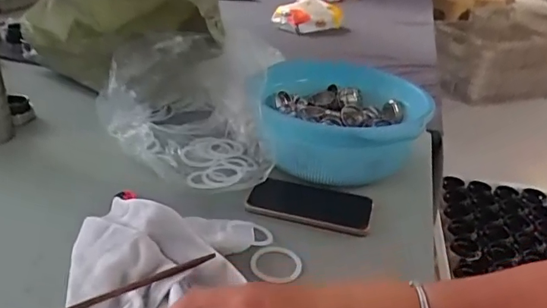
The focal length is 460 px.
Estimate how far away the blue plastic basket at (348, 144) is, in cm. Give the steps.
Edge pixels: (260, 112), (434, 112)
Physical size ≈ 28.3 cm
Apparent size = 434 - 260 = 174 px
Depth = focal length · physical size / apparent size = 460 · 28.3 / 174 = 74.8 cm
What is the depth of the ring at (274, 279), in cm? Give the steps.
Edge pixels: (249, 264), (302, 264)
Physical size ≈ 6.2 cm
Apparent size = 302 - 249 = 53 px
Depth = focal length · physical size / apparent size = 460 · 6.2 / 53 = 53.8 cm
